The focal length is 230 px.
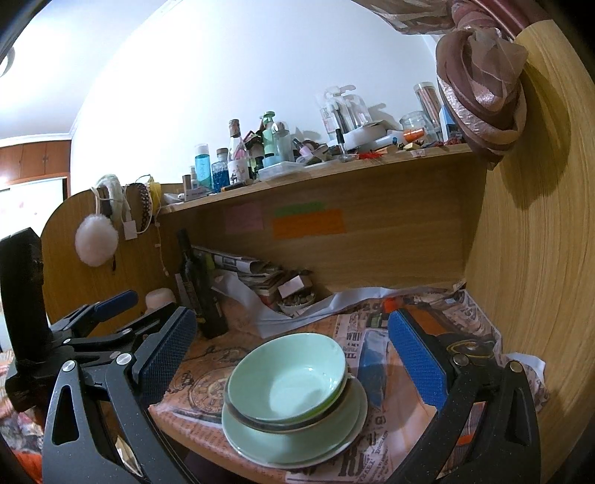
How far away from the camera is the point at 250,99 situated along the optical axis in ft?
1.985

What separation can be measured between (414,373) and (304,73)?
714 mm

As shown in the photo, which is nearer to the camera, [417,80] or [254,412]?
[254,412]

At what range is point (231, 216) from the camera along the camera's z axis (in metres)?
0.710

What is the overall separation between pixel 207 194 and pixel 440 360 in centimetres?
57.0

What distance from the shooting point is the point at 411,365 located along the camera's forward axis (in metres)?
0.081

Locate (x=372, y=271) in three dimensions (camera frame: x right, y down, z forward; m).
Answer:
(0.215, 0.070, 0.577)

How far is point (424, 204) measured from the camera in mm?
489

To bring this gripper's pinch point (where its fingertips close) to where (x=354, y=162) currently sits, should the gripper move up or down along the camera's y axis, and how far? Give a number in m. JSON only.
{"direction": "up", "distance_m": 0.168}

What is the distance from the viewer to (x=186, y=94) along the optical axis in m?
0.687

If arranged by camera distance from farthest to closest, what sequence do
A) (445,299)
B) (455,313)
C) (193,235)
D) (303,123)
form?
(193,235) > (303,123) > (445,299) > (455,313)

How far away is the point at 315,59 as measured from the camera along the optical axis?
50.3 cm

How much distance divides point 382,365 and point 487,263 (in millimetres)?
275

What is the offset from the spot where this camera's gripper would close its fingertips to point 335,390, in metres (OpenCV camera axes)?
(0.043, 0.108, 0.064)

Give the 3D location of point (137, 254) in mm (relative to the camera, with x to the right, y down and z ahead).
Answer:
(-395, 22, 494)

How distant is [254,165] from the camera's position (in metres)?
0.503

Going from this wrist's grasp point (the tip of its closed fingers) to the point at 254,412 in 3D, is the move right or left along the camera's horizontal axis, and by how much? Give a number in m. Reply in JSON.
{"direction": "left", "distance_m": 0.044}

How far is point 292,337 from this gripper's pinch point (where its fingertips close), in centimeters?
19.2

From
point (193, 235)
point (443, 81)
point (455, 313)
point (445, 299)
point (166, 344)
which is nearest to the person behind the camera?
point (166, 344)

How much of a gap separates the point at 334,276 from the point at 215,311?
331mm

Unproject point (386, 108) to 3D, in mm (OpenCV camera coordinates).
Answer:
(246, -353, 478)

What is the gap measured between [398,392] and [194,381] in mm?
349

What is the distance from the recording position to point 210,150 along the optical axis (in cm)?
69.4

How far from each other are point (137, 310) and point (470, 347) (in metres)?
0.742

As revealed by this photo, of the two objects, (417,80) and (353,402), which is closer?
(353,402)

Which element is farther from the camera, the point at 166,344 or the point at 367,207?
the point at 367,207

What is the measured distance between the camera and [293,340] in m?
0.297
